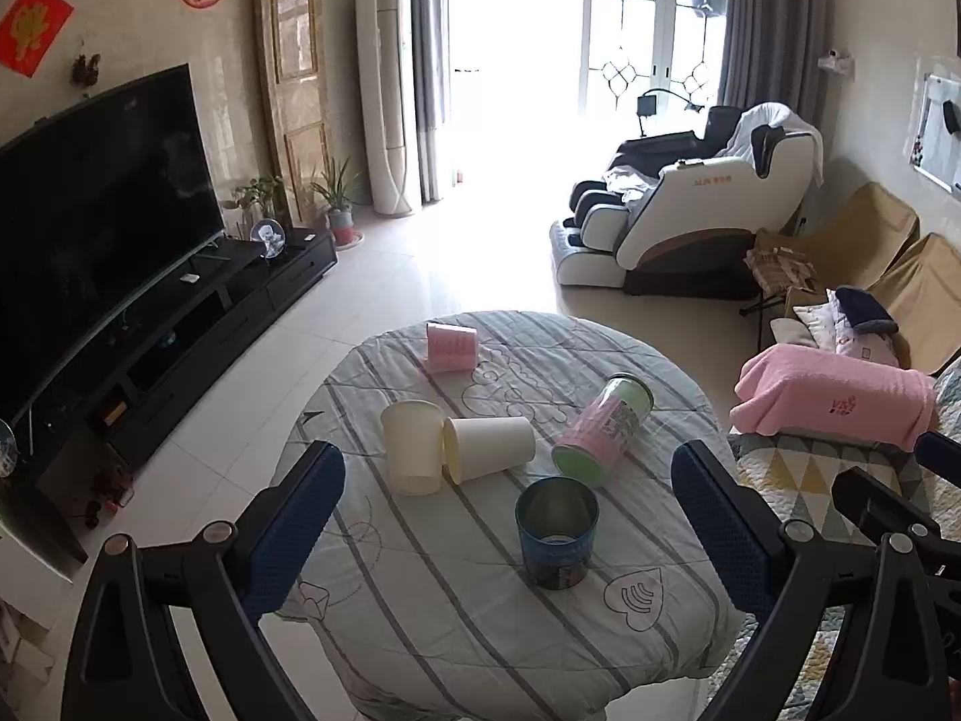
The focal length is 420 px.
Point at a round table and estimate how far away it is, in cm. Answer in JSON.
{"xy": [447, 658], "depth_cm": 27.8}
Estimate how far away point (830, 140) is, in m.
1.755
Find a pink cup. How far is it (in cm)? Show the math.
Position in the image: (452, 347)
Edge pixels: (427, 348), (477, 350)
Size in pixels = sqrt((477 - 427)^2 + (350 - 348)^2) = 50 px
Actual size ≈ 6.6 cm
Depth = focal length * actual size / size in pixels = 420 * 6.6 / 50 = 55.4 cm
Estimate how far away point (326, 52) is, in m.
2.013
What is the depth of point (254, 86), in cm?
161.4
